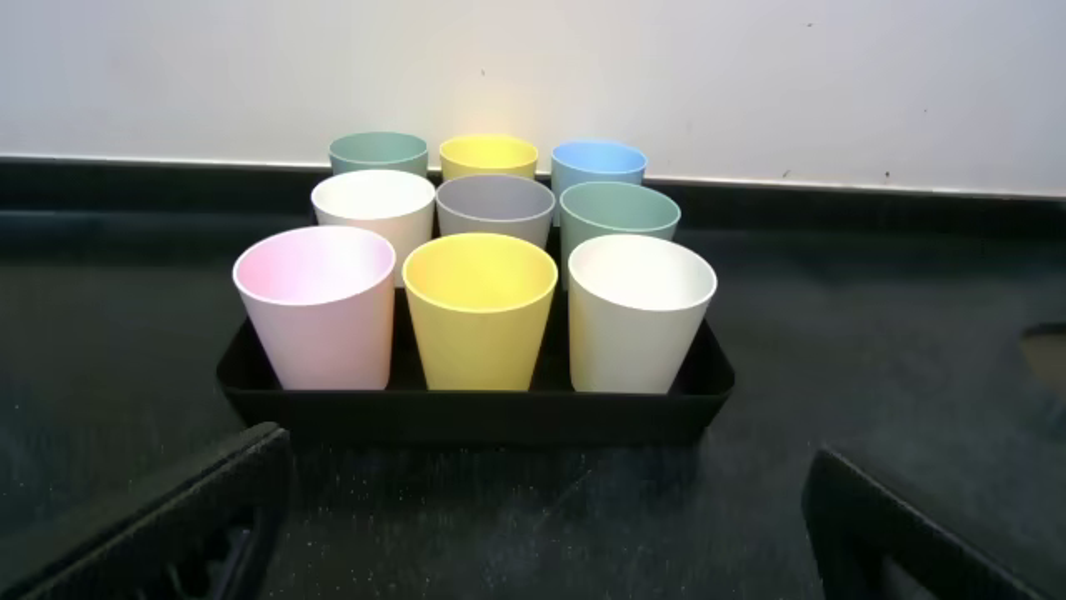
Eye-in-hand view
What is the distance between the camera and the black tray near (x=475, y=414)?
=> That's 26.8 cm.
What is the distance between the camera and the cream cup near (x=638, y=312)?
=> That's 24.7 cm.
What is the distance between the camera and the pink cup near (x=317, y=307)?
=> That's 23.8 cm.
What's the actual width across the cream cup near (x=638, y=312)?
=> Probably around 6.6 cm.
